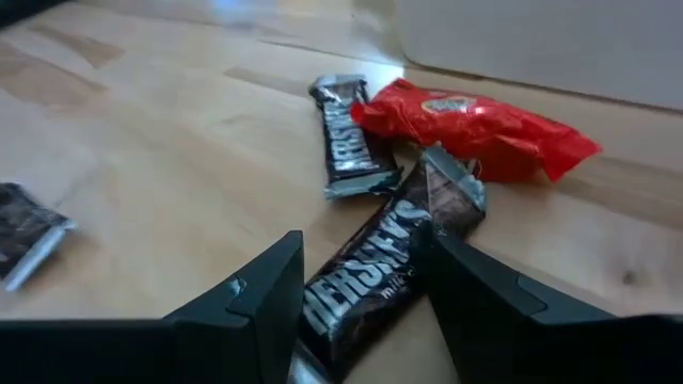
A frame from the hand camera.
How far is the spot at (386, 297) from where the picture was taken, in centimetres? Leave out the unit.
9.5
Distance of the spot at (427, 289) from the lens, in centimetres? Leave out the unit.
10.2
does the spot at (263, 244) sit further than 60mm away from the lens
yep
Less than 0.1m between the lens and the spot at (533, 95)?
nope
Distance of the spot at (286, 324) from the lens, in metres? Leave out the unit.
0.080
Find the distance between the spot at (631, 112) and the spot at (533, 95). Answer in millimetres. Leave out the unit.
36
